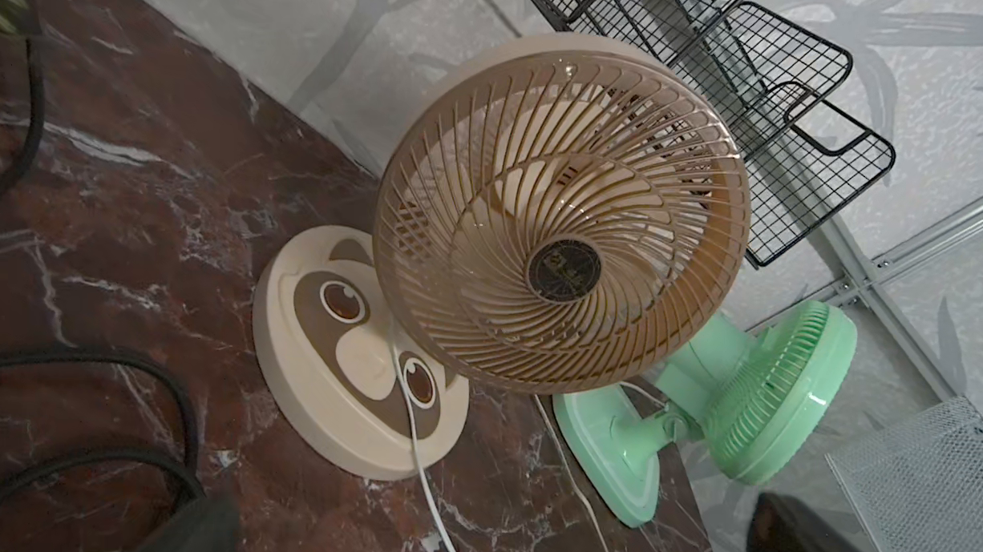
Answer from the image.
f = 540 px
[INFO] distance, fingertips to the beige desk fan: 0.24 m
